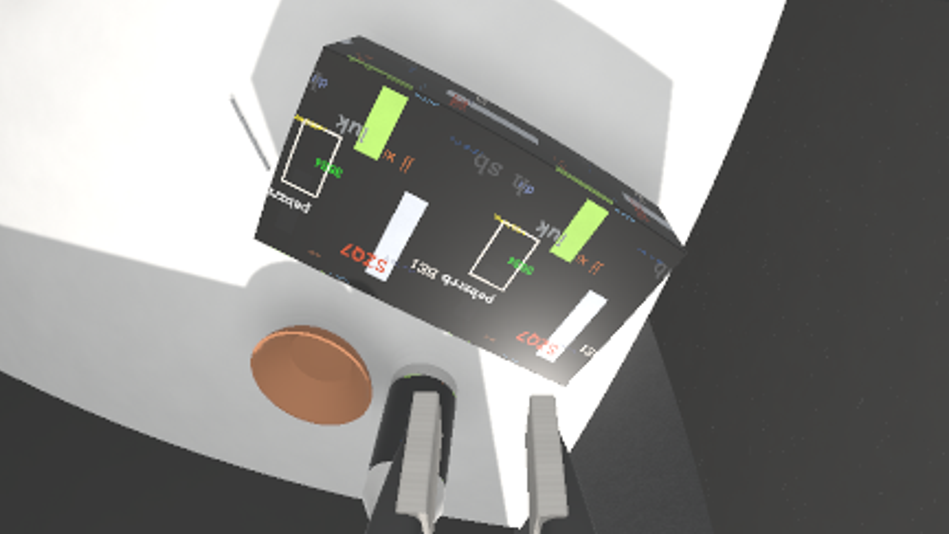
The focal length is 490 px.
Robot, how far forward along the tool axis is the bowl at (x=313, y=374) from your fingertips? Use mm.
Still 235 mm.

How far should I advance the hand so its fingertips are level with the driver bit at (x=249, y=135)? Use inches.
Approx. 9.4 in.

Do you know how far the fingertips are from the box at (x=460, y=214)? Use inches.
Around 6.6 in, I'd say.

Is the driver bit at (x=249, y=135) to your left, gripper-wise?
yep

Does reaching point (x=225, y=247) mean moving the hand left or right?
left

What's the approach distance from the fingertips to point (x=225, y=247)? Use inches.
Around 9.6 in to go.

